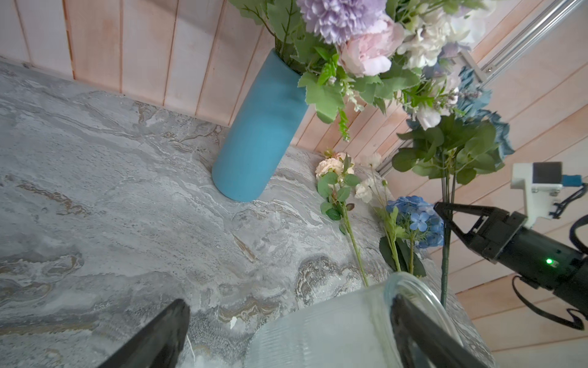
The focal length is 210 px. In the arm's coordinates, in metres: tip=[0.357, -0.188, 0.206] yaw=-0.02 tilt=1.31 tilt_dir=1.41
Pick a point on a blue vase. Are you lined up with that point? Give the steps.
Blue vase: pixel (260, 127)
Where the gripper would land, going straight down: below the picture
Gap right in the picture ≈ -0.014 m
Gap up in the picture ≈ 0.220 m
Picture right, in the arm's axes = (cos(yaw), sin(yaw)) = (cos(-0.02), sin(-0.02)) = (1.000, -0.020)
Picture up, in the arm's axes = (-sin(yaw), cos(yaw)) = (0.020, 1.000)
Move = gap right × picture right + gap up × picture up = -0.014 × (1.000, -0.020) + 0.220 × (0.020, 1.000) = (-0.010, 0.220) m
Target = tip + move = (0.357, -0.188) + (-0.010, 0.220) = (0.347, 0.032) m
Length of the move = √((-0.010)² + 0.220²) = 0.220 m
Lined up (within 0.02 m)? 0.220 ≥ 0.02, so no
